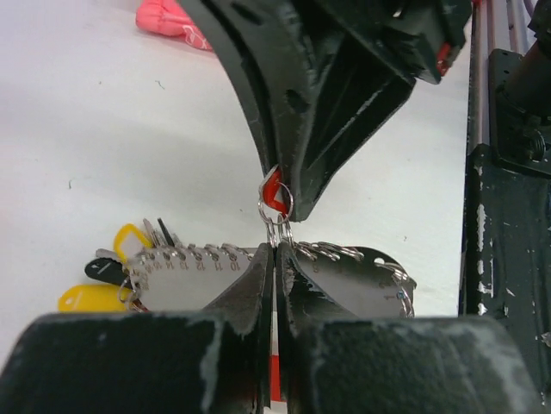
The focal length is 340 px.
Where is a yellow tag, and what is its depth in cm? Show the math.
Pixel: (83, 297)
Endpoints: (59, 298), (118, 298)
Span in pixels = 118 - 59 = 59 px
Physical span ~ 3.9 cm
Distance = focal length * physical span / span in pixels = 340 * 3.9 / 59 = 22.5 cm
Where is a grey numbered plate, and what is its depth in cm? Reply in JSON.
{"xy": [170, 279], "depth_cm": 18.0}
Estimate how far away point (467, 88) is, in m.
0.376
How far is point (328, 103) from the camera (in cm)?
11.7
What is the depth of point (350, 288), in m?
0.151
